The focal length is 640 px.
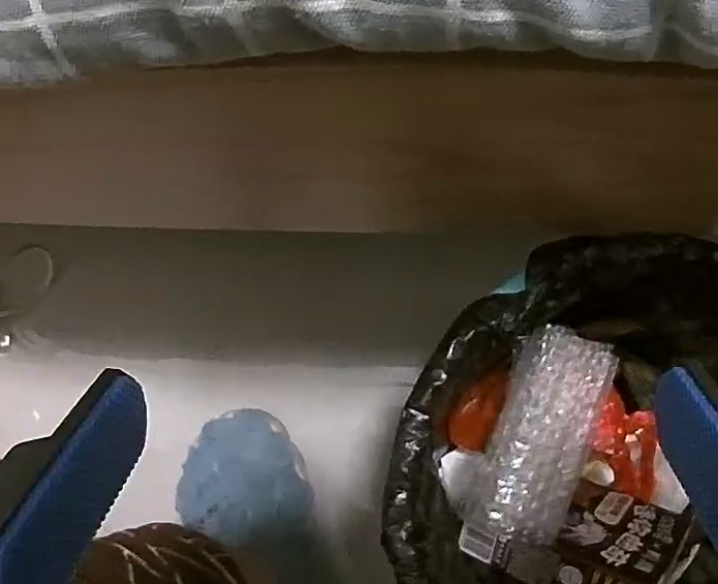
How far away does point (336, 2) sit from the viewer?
10.3 centimetres

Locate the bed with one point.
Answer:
[404,156]

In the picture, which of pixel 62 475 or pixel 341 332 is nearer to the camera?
pixel 62 475

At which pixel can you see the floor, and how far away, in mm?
[363, 415], 563 mm

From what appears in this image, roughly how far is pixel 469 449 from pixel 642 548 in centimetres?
13.8

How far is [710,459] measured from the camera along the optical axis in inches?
3.69

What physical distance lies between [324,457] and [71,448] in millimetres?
487

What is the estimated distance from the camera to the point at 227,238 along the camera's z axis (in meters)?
0.597

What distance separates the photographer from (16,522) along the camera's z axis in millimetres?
72

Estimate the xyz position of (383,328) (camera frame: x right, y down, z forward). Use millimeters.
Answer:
(22, 33, 575)

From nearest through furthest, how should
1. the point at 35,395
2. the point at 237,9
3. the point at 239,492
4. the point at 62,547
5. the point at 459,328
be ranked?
1. the point at 62,547
2. the point at 237,9
3. the point at 459,328
4. the point at 239,492
5. the point at 35,395

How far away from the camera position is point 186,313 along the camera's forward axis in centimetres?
59.0

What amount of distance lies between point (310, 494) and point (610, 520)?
0.875 ft

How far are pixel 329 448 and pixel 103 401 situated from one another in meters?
0.475

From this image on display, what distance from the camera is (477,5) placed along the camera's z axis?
10.1 cm

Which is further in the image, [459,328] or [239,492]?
[239,492]

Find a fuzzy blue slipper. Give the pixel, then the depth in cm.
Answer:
(244, 477), 52.4 cm

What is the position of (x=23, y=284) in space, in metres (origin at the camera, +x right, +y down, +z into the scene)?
(-0.356, 0.002, 0.609)

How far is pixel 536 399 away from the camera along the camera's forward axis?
37.9cm

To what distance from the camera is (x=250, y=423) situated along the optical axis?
554 millimetres
